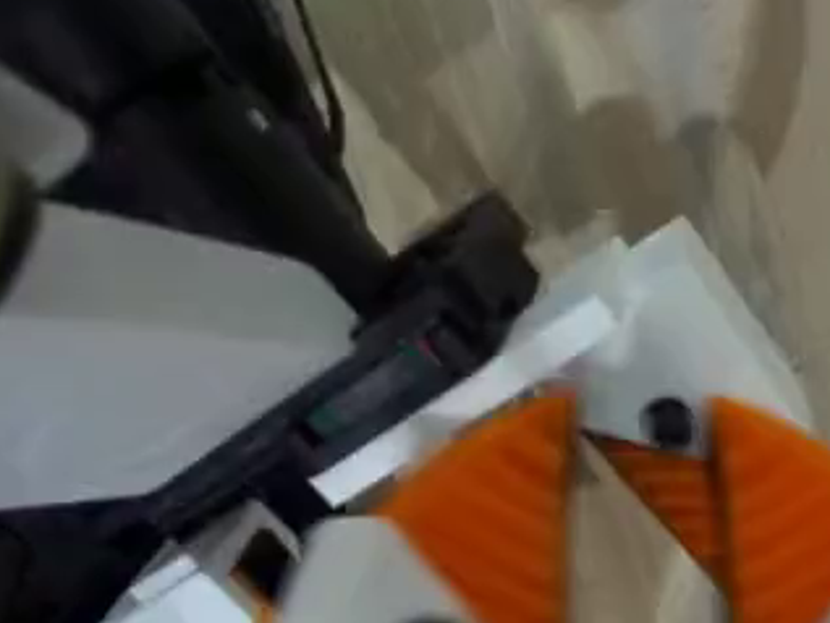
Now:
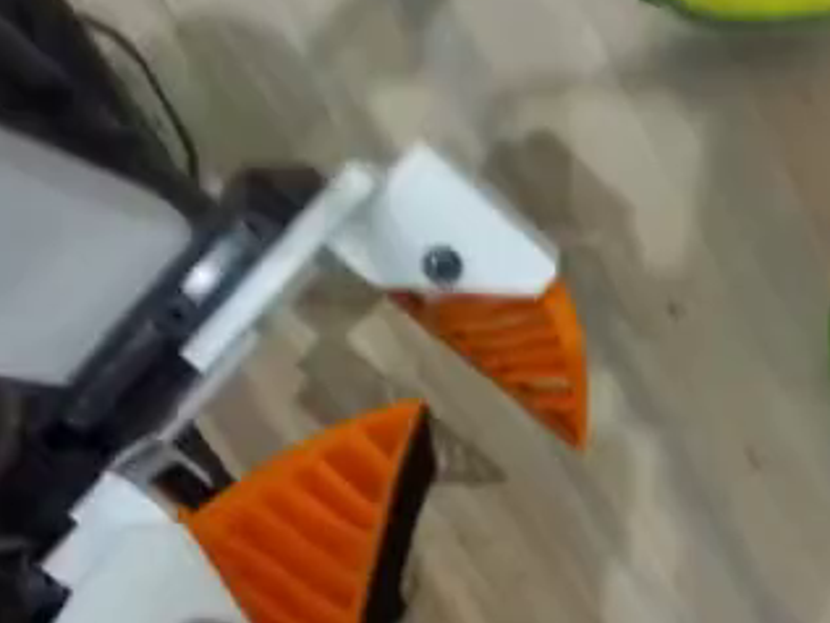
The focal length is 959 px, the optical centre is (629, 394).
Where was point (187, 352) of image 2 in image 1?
[317, 481]
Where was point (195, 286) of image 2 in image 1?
[345, 407]
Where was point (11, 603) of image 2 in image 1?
hidden
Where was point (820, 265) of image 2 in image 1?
out of view
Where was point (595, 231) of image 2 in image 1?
[783, 246]
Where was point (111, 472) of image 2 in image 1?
[185, 554]
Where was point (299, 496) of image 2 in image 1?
on the gripper
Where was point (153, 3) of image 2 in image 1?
out of view
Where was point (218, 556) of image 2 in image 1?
on the gripper
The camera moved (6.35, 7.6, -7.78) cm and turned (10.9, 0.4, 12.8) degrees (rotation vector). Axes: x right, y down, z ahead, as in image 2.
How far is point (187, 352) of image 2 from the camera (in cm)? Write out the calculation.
Same point in image 1: (317, 481)
Lens distortion: small
With the camera's turn undone = (317, 481) rotated by (-10.9, -0.4, -12.8) degrees = (345, 742)
Disparity in y = 742 - 352 = 390 px
Pixels from centre = 742 - 394 = 348 px
Depth = (focal length * move down - pixels from centre * move ahead) / disparity = (959 * 7.6 - 348 * (-7.78)) / 390 = (7288.4 - (-2707.44)) / 390 = 9995.84 / 390 = 25.6 cm
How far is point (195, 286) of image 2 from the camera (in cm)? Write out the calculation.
Same point in image 1: (345, 407)
Lens distortion: small
With the camera's turn undone = (345, 407) rotated by (-10.9, -0.4, -12.8) degrees = (361, 657)
Disparity in y = 657 - 286 = 371 px
Pixels from centre = 657 - 394 = 263 px
Depth = (focal length * move down - pixels from centre * move ahead) / disparity = (959 * 7.6 - 263 * (-7.78)) / 371 = (7288.4 - (-2046.14)) / 371 = 9334.54 / 371 = 25.2 cm
